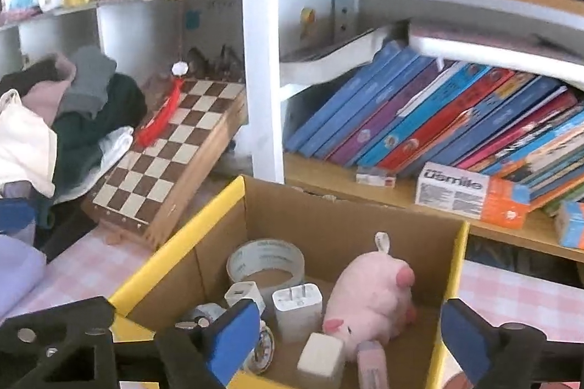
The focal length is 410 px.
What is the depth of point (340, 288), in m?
0.375
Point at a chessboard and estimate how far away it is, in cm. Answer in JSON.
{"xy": [169, 151], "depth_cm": 52.0}
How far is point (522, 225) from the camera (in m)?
0.502
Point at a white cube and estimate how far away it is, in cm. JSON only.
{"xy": [320, 359], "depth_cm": 31.0}
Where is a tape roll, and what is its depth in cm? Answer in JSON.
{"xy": [265, 263], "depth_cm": 45.6}
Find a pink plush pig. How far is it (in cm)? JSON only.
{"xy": [372, 291], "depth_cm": 36.0}
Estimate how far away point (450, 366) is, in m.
0.367
